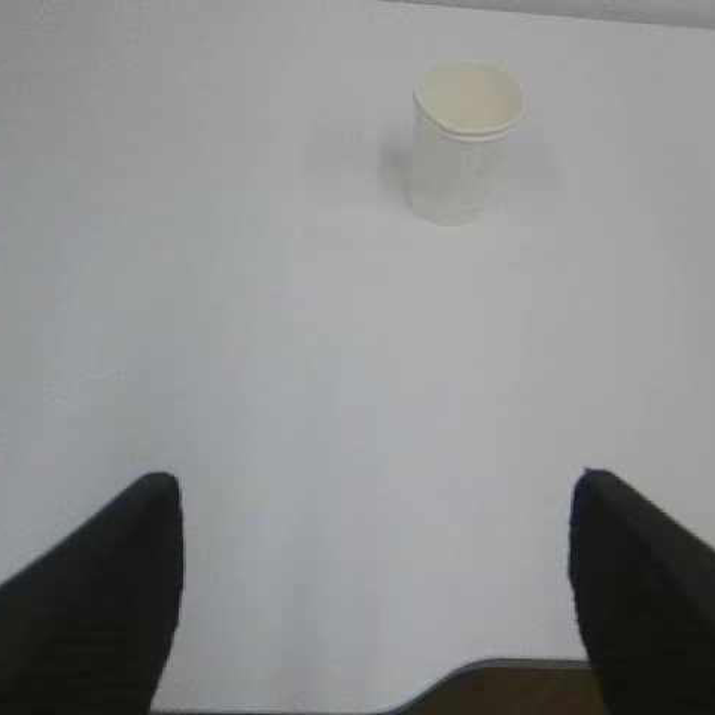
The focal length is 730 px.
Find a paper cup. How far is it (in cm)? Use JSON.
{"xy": [469, 103], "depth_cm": 48.9}
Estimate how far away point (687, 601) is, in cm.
8.0
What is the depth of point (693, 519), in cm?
37.5
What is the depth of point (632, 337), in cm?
44.5
